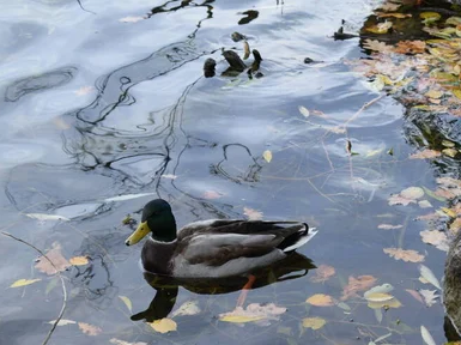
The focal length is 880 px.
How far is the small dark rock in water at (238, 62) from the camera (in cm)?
912.5
